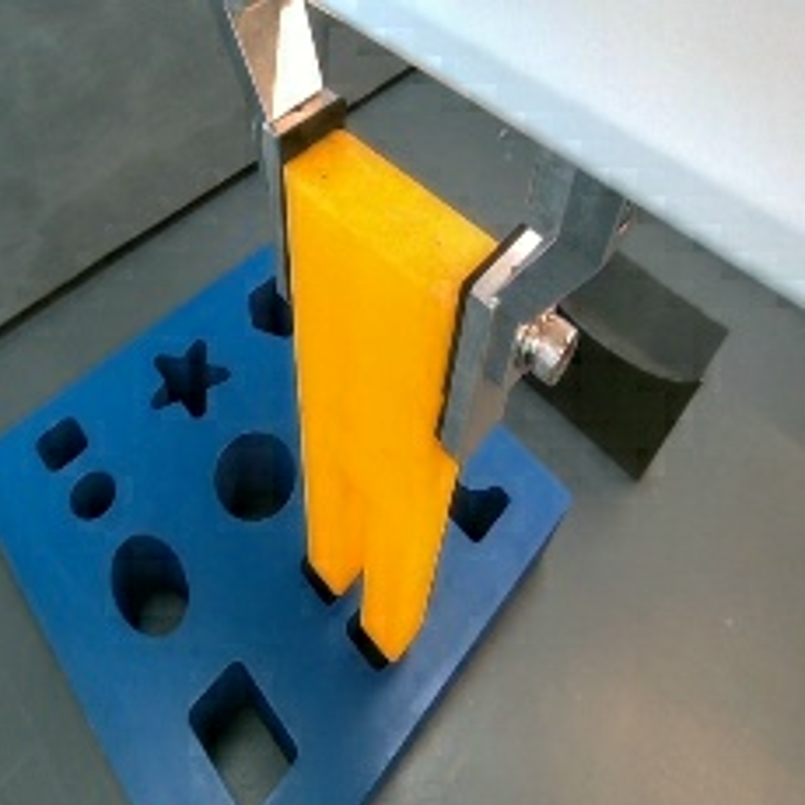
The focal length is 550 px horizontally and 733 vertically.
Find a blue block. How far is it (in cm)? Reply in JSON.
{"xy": [110, 505], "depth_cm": 29.5}
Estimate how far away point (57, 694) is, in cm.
27.7
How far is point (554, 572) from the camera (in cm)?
32.2
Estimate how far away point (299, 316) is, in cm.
15.5
